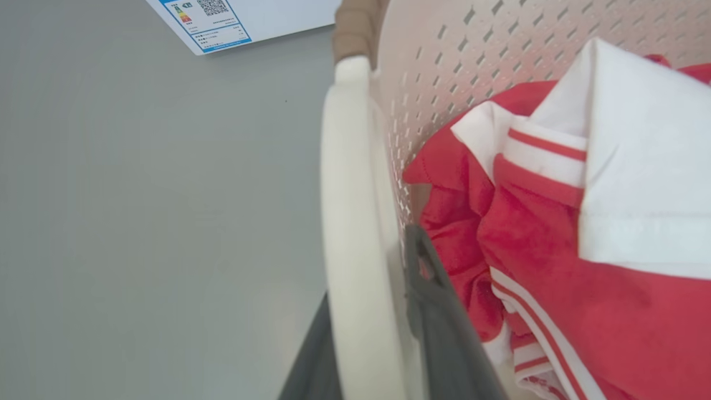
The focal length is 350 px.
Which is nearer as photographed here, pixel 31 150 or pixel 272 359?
pixel 272 359

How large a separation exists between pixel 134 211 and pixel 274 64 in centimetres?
27.9

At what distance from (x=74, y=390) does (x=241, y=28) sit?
50.0 cm

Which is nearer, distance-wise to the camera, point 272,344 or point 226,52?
point 272,344

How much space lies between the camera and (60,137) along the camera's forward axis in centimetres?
52.9

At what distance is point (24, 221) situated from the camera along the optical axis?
503mm

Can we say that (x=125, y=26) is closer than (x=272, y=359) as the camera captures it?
No

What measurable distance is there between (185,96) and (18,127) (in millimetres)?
252

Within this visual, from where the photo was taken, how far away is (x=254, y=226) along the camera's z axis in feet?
1.553

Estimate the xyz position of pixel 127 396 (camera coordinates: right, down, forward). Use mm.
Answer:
(-276, 237, 432)

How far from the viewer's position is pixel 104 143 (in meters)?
0.521

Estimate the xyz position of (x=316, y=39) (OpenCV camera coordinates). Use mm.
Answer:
(-58, -237, 527)

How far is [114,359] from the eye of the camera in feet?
1.458

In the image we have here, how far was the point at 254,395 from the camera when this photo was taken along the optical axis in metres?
0.418

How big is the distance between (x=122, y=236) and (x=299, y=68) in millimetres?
331

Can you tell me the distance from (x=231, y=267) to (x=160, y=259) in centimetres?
9.4

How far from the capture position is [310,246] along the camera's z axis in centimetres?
46.0

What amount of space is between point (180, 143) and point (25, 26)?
13.62 inches

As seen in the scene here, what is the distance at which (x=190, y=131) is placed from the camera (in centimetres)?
51.3

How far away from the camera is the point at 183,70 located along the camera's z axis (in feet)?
1.760

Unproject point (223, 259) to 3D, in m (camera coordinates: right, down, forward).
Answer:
(-0.169, 0.076, 0.465)
